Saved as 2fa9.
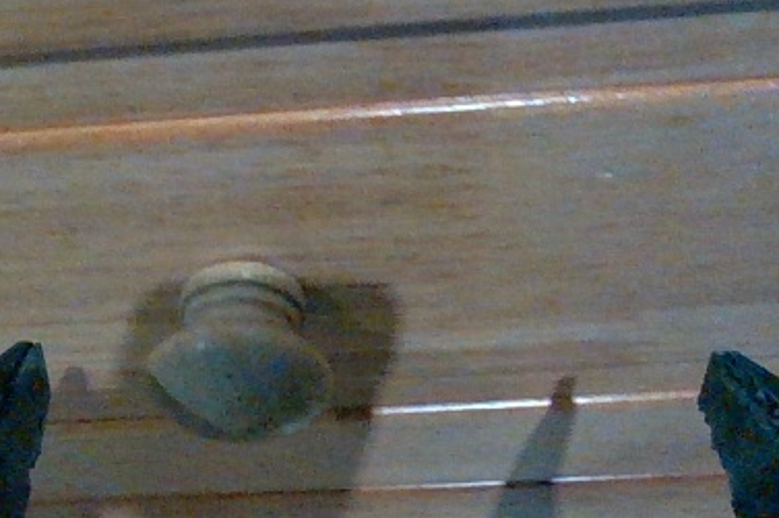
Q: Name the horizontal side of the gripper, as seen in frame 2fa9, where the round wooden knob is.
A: left
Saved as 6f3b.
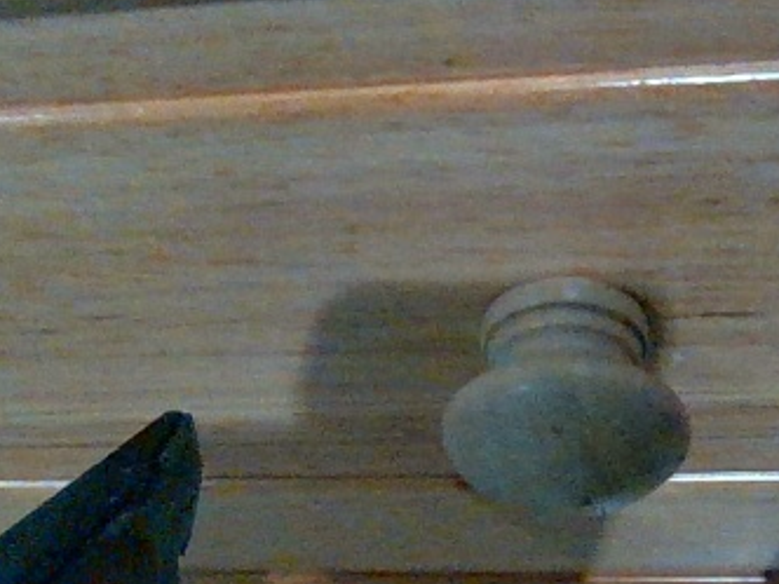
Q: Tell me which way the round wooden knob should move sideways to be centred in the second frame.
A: left
